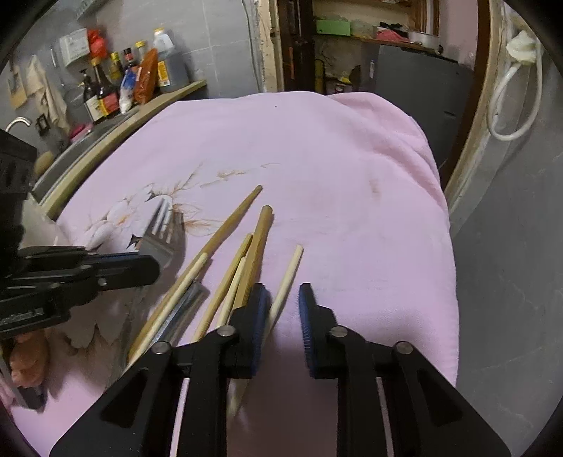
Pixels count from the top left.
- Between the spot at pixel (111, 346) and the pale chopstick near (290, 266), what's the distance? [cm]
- approx 14.2 centimeters
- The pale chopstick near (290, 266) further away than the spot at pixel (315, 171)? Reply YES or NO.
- NO.
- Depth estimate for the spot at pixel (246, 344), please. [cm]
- Close to 7.4 centimeters.
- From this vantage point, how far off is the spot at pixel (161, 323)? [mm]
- 110 millimeters, roughly.
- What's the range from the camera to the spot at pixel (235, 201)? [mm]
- Somewhere near 172 millimeters.
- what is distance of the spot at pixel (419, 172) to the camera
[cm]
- Close to 16.1 centimeters.
